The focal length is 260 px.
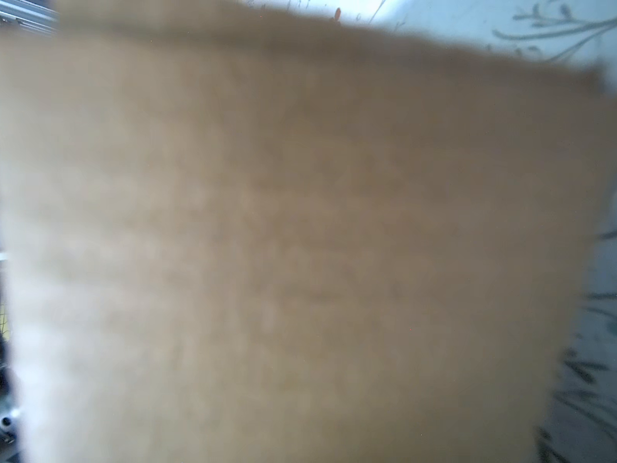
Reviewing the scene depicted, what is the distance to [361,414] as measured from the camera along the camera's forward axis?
0.06 metres

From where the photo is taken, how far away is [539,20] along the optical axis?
97 mm

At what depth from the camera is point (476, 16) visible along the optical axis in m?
0.11

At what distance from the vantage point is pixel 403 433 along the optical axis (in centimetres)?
6.2

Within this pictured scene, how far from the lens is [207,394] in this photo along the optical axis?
0.05m

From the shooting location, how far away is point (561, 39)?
0.09 m

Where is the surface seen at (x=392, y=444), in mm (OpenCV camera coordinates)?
(18, 44, 61)

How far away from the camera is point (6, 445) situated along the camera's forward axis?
0.14 meters

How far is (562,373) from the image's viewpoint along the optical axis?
9.2 cm

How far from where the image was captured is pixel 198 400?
0.05 meters
